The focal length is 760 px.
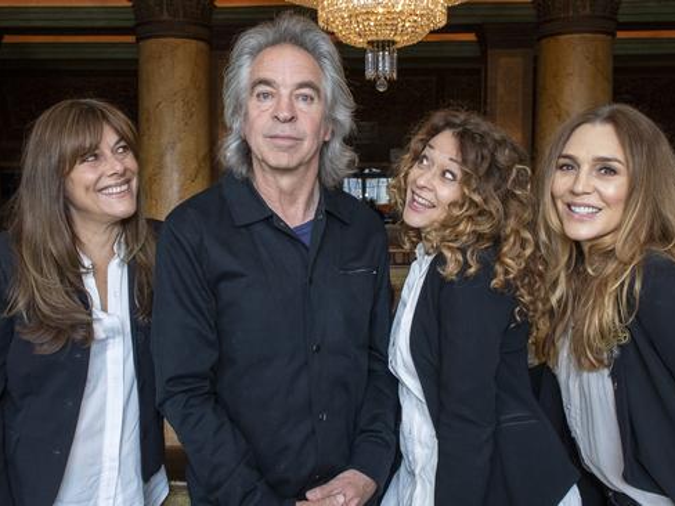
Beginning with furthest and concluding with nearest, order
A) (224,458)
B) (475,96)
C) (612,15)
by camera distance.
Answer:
(475,96), (612,15), (224,458)

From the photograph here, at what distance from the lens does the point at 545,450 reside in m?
1.80

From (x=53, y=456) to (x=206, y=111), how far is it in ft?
20.9

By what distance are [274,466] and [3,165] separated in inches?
554

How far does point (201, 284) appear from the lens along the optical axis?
175cm

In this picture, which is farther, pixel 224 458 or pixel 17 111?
pixel 17 111

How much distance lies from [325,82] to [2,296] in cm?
91

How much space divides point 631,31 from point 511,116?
8.37ft

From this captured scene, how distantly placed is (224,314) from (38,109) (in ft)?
45.1

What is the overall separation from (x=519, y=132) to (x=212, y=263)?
34.0 ft

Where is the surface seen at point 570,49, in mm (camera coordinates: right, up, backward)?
(2326, 2036, -7545)

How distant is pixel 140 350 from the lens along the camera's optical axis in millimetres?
1891

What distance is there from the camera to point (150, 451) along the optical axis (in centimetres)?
194

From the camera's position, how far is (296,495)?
6.02 feet

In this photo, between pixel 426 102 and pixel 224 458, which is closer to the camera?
pixel 224 458

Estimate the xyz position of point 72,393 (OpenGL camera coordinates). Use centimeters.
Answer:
(-62, -33, -179)

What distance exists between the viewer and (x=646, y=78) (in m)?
13.5

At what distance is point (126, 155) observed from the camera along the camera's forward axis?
6.40ft

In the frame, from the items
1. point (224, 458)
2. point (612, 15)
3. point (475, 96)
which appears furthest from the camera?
point (475, 96)

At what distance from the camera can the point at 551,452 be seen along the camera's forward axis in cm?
180

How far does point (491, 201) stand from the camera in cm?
186

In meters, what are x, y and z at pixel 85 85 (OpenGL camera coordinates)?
(-4.55, 3.03, -13.86)

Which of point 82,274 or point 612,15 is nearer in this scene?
point 82,274
